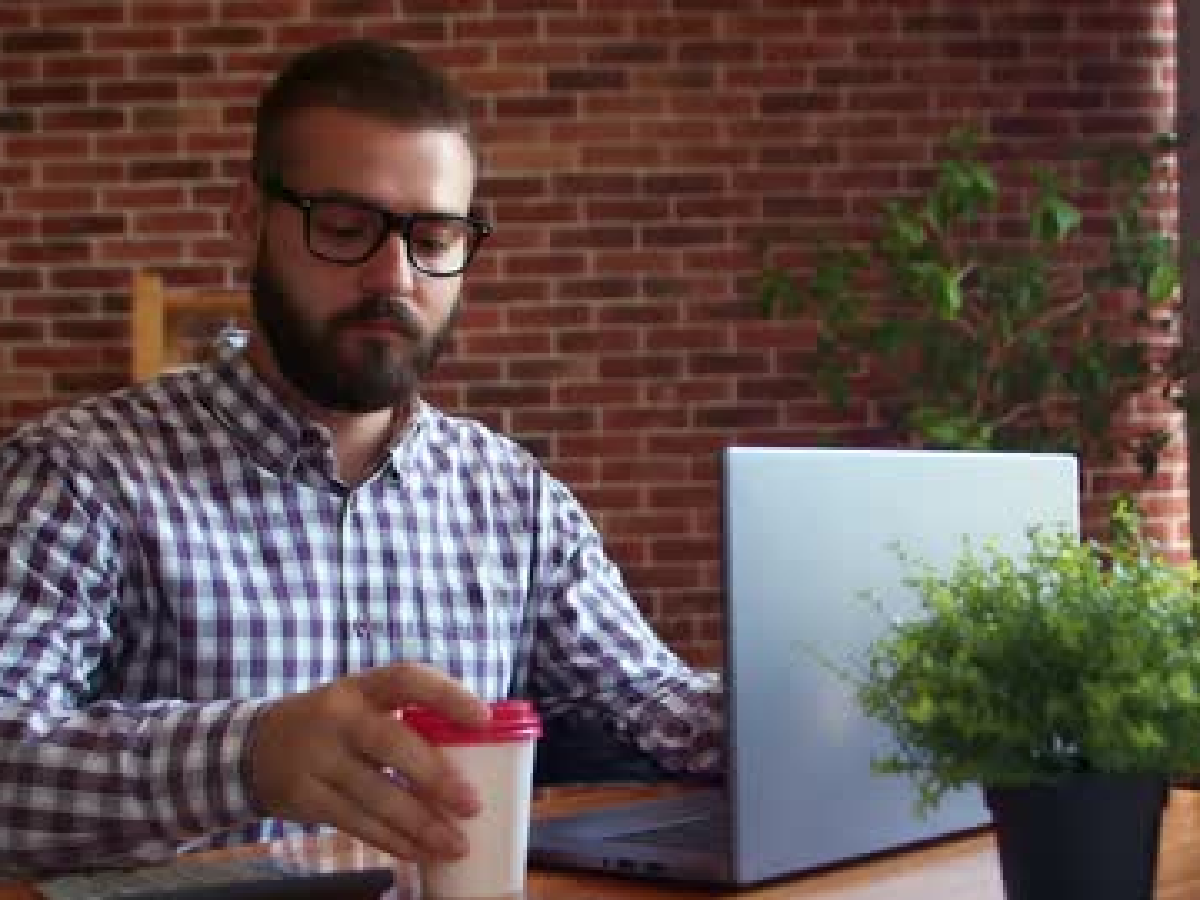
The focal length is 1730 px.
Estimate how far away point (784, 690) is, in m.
1.046
